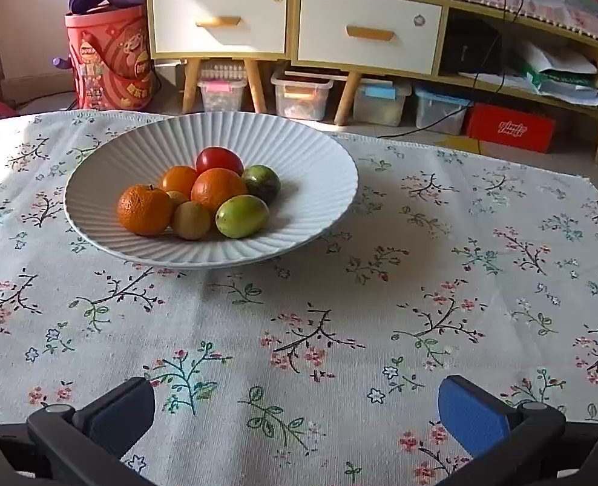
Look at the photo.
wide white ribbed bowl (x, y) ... (324, 155)
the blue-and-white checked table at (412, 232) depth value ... not visible
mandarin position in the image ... (144, 210)
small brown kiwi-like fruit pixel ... (191, 220)
